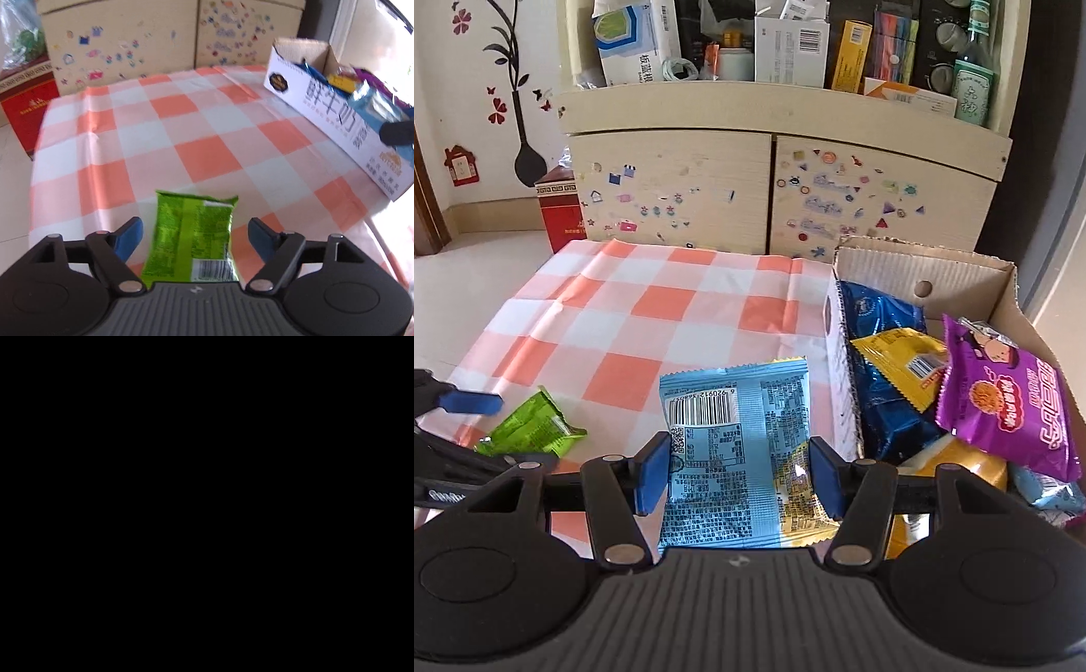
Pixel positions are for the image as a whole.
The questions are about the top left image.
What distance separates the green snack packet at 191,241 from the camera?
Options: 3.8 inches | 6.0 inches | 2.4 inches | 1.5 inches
6.0 inches
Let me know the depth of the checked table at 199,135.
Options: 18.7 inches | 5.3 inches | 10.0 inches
10.0 inches
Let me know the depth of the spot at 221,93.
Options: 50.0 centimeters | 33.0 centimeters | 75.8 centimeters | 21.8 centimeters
33.0 centimeters
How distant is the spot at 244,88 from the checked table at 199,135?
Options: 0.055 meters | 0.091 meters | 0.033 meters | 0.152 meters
0.152 meters
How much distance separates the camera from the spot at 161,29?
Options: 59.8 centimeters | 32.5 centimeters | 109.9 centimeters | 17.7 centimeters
32.5 centimeters
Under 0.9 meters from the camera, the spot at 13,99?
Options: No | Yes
Yes
